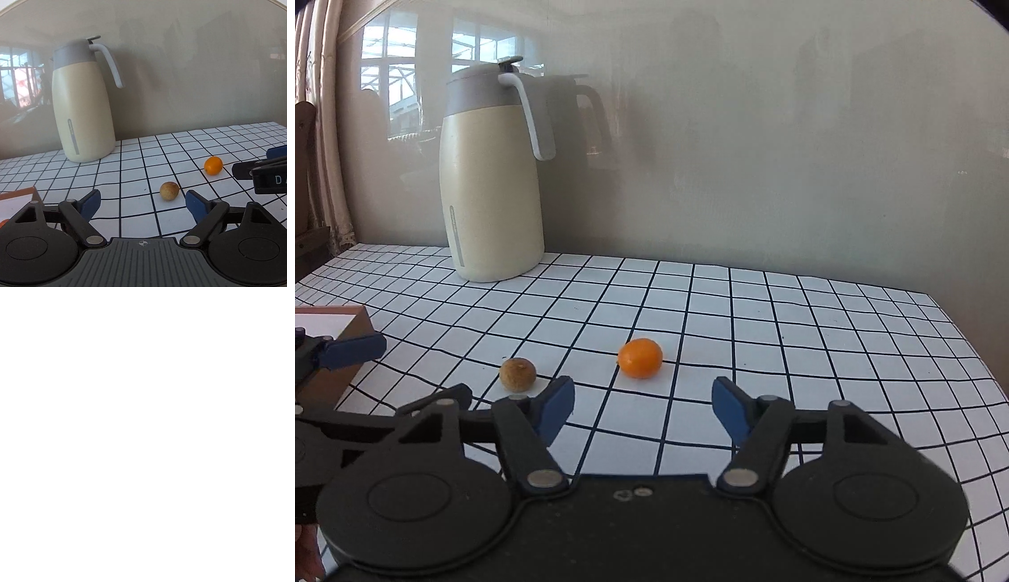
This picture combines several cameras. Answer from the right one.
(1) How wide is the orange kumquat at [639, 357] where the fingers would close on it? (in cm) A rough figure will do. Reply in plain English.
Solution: The orange kumquat at [639, 357] measures 3 cm across.
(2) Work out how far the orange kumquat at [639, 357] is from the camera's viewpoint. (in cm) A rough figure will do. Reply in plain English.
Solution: The estimated depth of the orange kumquat at [639, 357] from the camera is 25 cm.
